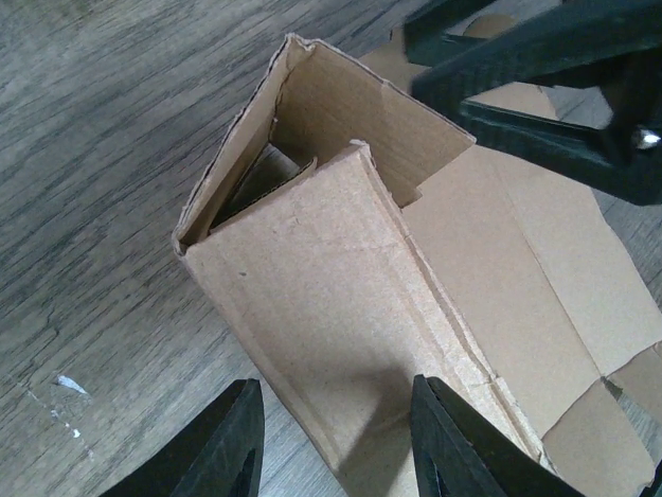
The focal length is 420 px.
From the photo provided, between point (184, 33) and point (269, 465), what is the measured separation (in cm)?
18.3

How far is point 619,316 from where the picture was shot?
0.787 feet

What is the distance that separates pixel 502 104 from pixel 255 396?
0.20 meters

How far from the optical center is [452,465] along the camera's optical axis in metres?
0.07

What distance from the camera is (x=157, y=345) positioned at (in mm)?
161

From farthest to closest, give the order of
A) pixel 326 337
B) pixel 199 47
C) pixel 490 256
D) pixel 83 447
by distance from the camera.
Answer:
1. pixel 490 256
2. pixel 199 47
3. pixel 83 447
4. pixel 326 337

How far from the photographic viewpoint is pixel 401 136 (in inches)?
3.96

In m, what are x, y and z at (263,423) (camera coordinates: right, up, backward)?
(-0.016, -0.041, -0.097)

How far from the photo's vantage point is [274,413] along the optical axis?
0.570ft

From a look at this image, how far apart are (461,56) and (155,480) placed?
0.12 meters

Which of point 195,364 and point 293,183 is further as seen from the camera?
point 195,364

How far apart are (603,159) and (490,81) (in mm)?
42

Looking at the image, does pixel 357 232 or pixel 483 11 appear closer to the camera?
pixel 357 232

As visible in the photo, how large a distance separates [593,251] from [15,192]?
28.1 cm

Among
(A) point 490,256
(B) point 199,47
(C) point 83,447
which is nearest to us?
(C) point 83,447

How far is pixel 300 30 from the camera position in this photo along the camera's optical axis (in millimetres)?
188

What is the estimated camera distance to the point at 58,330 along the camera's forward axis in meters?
0.15

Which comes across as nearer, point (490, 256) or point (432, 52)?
point (432, 52)

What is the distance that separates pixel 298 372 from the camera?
0.09 m

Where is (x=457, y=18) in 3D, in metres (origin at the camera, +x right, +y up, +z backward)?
(0.043, 0.079, -0.142)

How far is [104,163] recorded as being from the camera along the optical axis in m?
0.16

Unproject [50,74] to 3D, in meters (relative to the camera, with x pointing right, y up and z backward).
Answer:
(-0.106, 0.065, -0.156)

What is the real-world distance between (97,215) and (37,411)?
7.4 centimetres
